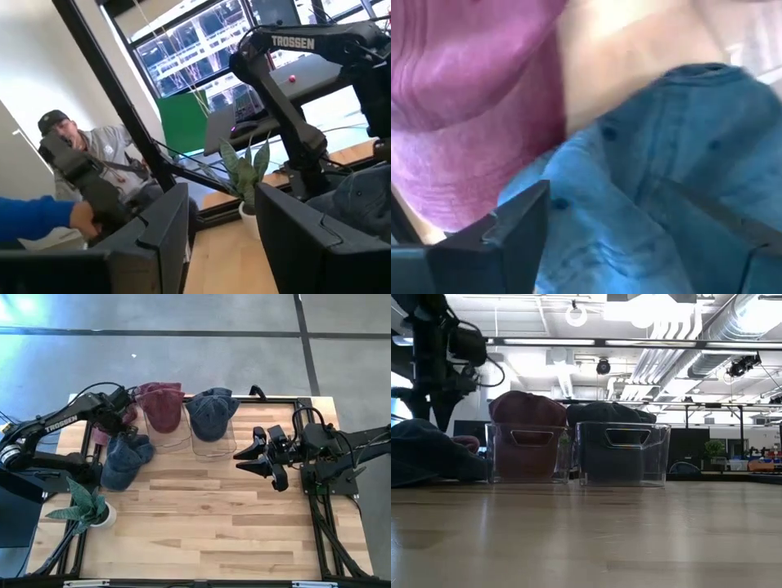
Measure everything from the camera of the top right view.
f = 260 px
the maroon hat at x=466, y=106 lateral displacement ... Left: 7 cm
estimated depth of the maroon hat at x=466, y=106 ... 13 cm
TCP vertical move in camera frame for the maroon hat at x=466, y=106 ... Up
